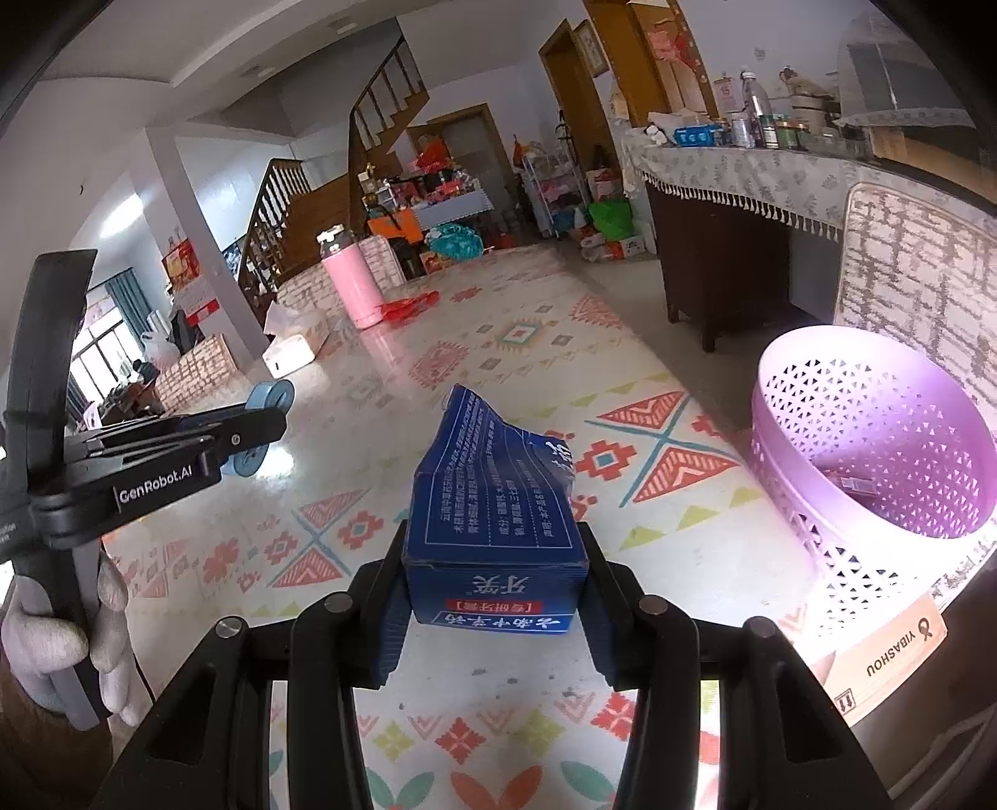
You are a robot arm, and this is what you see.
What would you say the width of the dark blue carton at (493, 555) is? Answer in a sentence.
A grasp on the dark blue carton at (493, 555) requires a jaw opening of about 0.045 m.
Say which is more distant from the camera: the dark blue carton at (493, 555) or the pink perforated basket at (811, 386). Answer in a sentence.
Between the dark blue carton at (493, 555) and the pink perforated basket at (811, 386), the greater distance from the camera belongs to the pink perforated basket.
